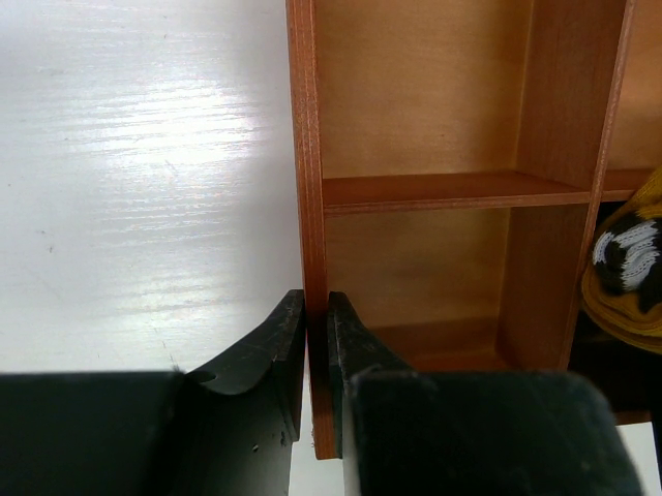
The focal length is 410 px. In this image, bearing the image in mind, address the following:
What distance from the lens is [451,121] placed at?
151 mm

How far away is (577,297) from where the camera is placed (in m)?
0.13

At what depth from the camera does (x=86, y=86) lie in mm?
137

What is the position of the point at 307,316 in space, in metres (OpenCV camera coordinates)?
(-0.008, 0.019, 0.120)

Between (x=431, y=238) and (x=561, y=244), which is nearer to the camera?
(x=561, y=244)

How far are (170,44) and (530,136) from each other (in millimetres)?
131

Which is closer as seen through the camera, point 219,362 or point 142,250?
point 219,362

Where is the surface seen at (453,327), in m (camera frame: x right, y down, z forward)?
(0.053, 0.033, 0.181)

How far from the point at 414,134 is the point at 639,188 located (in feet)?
0.24

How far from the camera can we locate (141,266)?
15.9cm

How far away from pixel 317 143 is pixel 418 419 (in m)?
0.09

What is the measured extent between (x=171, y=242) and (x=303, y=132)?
8.0cm

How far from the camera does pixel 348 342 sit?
0.305 feet

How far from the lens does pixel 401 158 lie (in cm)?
15.2

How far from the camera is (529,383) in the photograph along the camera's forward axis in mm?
33

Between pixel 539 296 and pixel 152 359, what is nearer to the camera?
pixel 539 296

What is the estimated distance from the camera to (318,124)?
106 millimetres
